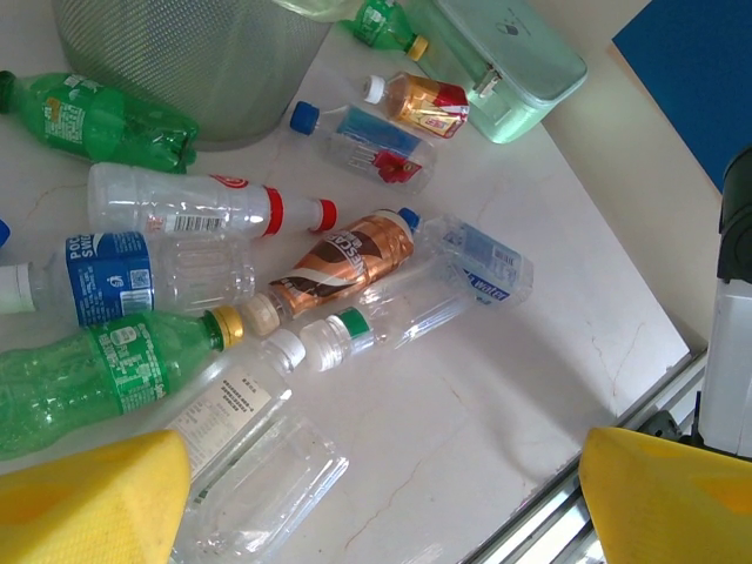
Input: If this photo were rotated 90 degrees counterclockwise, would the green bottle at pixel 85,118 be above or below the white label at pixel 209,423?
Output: below
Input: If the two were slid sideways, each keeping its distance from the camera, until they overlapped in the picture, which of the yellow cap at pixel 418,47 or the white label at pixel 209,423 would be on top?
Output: the white label
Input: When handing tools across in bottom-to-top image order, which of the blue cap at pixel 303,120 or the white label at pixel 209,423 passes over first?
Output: the white label
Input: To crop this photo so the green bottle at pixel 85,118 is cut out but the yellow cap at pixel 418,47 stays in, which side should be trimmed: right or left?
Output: left
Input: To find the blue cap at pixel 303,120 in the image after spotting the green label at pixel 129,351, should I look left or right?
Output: right
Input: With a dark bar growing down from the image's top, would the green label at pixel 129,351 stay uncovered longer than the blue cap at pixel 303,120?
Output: yes
